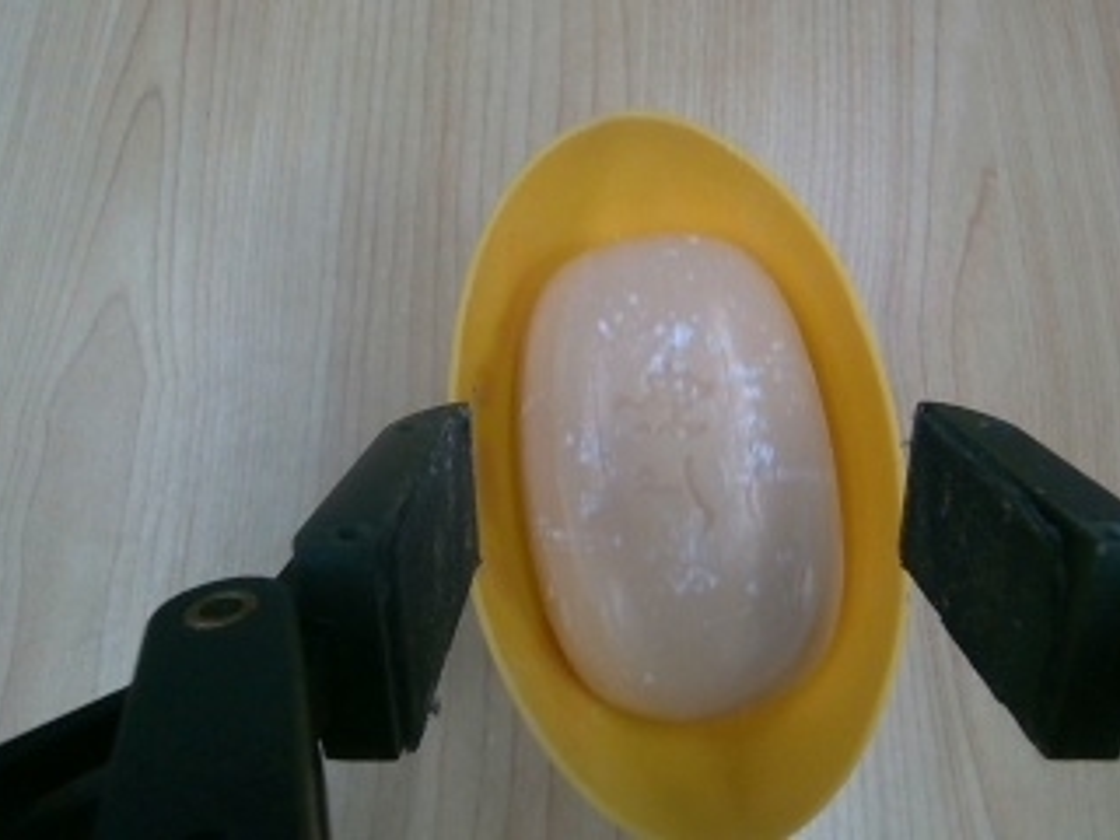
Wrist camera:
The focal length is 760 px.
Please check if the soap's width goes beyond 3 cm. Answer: Yes.
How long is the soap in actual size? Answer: Best guess, 8.6 cm.
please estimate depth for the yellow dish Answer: It's about 12.5 cm away.
